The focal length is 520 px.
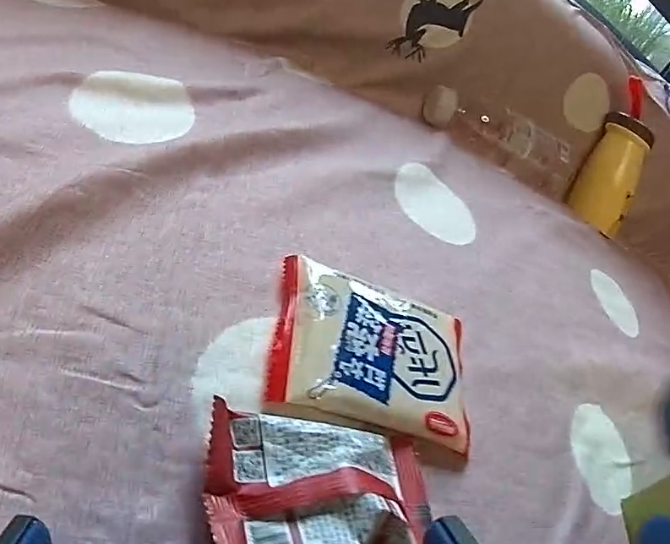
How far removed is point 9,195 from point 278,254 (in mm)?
119

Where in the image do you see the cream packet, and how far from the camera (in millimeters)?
(369, 356), 202 millimeters

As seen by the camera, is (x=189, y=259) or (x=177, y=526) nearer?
(x=177, y=526)

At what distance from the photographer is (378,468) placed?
0.17 metres

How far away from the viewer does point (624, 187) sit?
515 millimetres

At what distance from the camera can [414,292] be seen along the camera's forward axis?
0.27 m

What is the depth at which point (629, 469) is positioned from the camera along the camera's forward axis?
27.2cm

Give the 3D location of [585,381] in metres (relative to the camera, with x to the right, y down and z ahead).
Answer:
(0.164, 0.061, 0.302)

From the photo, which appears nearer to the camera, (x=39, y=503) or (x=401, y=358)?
(x=39, y=503)

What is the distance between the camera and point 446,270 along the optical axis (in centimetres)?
29.3

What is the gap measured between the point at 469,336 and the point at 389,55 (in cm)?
31.1

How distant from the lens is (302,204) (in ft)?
0.87

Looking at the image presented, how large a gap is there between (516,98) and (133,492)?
507mm

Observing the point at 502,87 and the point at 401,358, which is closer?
the point at 401,358

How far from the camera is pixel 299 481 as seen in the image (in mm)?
149

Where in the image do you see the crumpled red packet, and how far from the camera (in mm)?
(310, 503), 143 mm

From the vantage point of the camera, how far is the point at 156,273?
192mm

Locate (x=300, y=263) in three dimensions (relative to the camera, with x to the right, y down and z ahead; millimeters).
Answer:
(-15, -3, 221)

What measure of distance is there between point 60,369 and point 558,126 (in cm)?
53.5
